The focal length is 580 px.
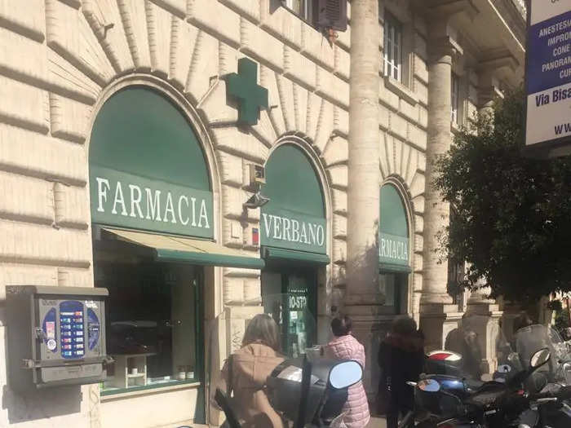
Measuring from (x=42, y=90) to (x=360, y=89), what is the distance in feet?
22.5

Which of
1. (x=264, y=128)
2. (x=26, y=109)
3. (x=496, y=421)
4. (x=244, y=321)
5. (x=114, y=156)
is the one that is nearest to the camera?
(x=244, y=321)

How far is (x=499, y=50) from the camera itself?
17.8m

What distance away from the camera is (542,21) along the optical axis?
6.13m

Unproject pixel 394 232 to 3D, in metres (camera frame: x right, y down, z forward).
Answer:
(2.54, 0.44, 13.55)

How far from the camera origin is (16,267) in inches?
218

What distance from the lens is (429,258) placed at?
1479 cm

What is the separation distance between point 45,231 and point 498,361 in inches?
182

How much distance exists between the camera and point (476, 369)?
221 inches

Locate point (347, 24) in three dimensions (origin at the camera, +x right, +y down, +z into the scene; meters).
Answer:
(1.23, -3.76, 11.48)

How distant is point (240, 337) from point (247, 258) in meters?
5.23

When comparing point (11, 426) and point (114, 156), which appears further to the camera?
point (114, 156)

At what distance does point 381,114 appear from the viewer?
12.7 meters

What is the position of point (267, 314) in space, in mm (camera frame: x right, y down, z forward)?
(-83, 452, 2611)

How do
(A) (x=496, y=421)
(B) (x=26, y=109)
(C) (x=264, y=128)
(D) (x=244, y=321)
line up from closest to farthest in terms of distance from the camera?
(D) (x=244, y=321) < (A) (x=496, y=421) < (B) (x=26, y=109) < (C) (x=264, y=128)

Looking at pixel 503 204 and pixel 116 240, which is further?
pixel 503 204

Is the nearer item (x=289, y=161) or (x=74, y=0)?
(x=74, y=0)

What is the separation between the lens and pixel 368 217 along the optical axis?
1138 centimetres

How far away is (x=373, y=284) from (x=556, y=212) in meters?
3.67

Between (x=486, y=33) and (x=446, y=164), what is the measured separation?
24.6 feet

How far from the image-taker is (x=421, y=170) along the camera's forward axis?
1484 cm

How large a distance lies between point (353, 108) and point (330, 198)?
1.88 meters

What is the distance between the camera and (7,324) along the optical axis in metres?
5.48
